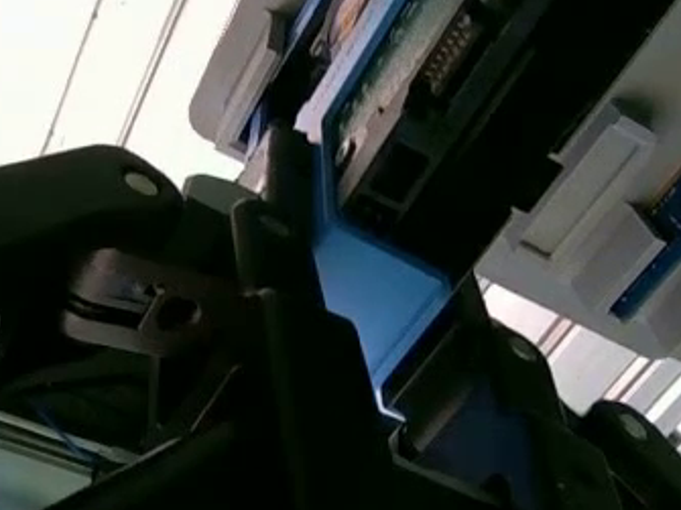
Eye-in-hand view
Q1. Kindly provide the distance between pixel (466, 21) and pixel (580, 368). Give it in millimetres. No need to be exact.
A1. approx 247mm

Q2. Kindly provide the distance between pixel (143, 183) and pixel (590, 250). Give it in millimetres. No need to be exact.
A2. approx 215mm

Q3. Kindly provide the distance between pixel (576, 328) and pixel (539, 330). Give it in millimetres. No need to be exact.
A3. approx 14mm

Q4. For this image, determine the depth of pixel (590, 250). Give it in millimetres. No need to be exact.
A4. About 287mm.

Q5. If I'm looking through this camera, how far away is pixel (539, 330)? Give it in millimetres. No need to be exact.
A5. The camera is 317mm from pixel (539, 330).

